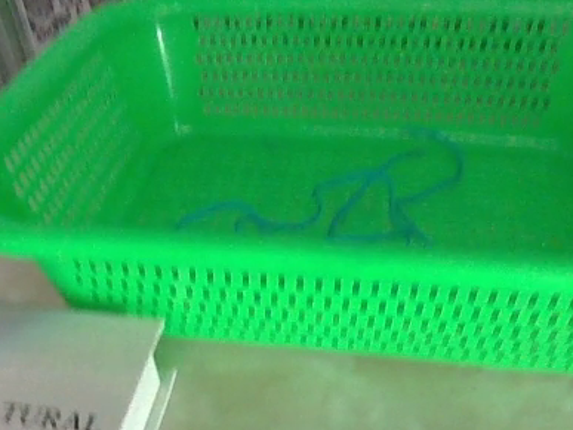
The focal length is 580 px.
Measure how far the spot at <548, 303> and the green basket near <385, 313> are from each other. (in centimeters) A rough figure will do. 6 cm
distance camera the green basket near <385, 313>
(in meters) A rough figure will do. 0.23 m
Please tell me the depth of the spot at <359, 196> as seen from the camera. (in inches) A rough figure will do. 15 in
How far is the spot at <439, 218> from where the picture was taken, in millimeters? 355 mm
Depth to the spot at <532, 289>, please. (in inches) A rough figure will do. 8 in
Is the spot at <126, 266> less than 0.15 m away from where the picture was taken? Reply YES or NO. NO
